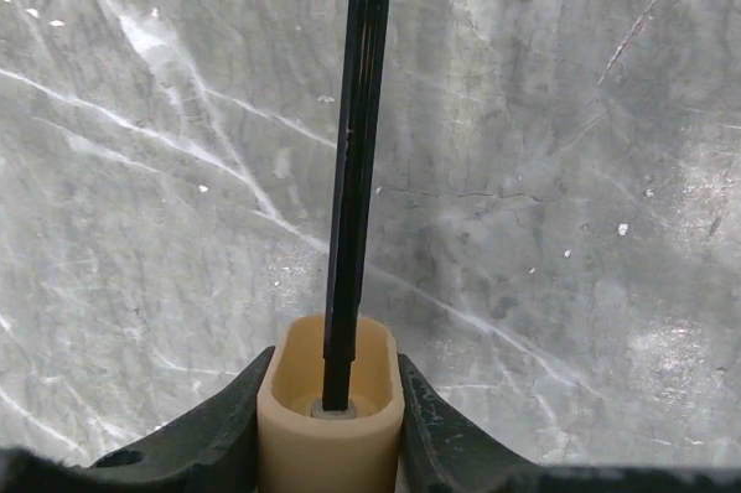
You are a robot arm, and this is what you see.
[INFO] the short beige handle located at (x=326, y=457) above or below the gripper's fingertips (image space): below
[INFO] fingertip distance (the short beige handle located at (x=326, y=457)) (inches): 2.1
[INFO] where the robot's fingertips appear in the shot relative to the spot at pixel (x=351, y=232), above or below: below
